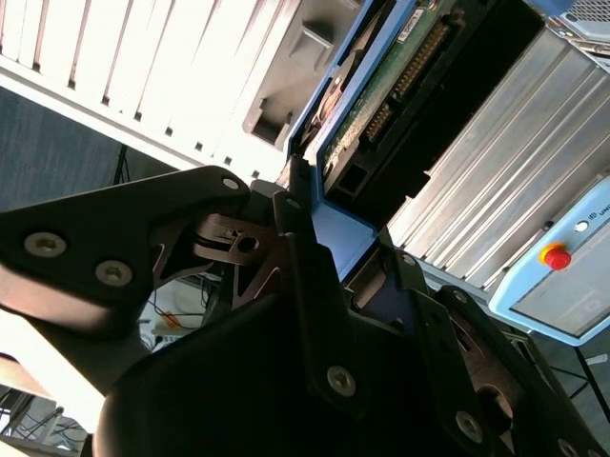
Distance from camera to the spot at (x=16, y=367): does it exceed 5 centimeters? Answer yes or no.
Yes.

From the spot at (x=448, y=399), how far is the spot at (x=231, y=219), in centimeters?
7 centimeters.

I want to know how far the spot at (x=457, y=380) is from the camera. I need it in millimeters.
80 millimeters.

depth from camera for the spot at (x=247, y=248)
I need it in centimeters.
11 centimeters.

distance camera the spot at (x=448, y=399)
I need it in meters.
0.07 meters.

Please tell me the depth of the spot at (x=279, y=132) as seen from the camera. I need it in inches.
17 inches.

